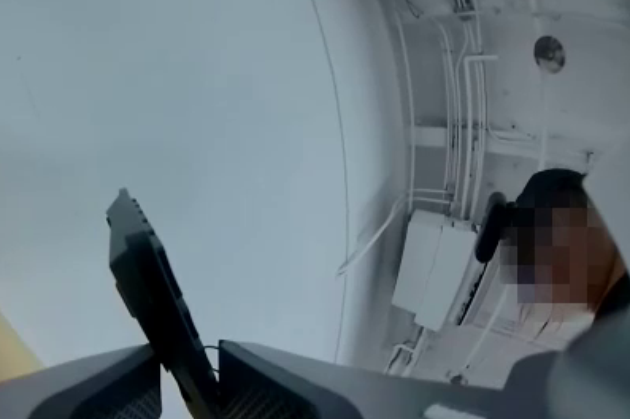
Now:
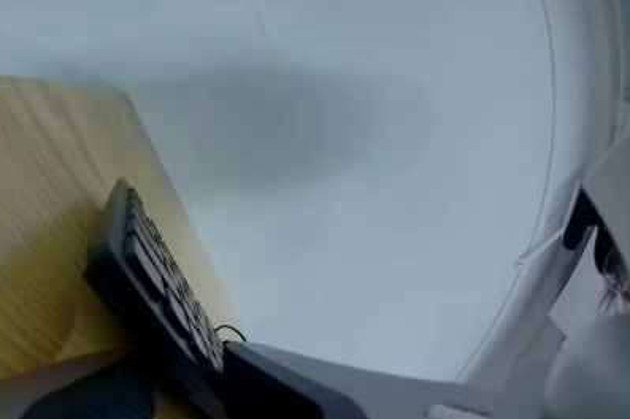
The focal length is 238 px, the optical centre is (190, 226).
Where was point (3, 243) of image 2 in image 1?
moved
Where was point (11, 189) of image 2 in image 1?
moved
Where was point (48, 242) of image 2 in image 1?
moved
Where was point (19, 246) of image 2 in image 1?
moved
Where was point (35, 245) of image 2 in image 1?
moved
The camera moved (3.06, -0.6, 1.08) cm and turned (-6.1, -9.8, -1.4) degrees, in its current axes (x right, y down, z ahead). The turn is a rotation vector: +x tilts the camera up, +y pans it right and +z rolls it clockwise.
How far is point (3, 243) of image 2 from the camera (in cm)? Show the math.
In image 1: it moved, so can't triangulate
Depth by eye ≈ 8.6 cm
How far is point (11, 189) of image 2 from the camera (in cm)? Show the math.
In image 1: it moved, so can't triangulate
Depth by eye ≈ 9.8 cm
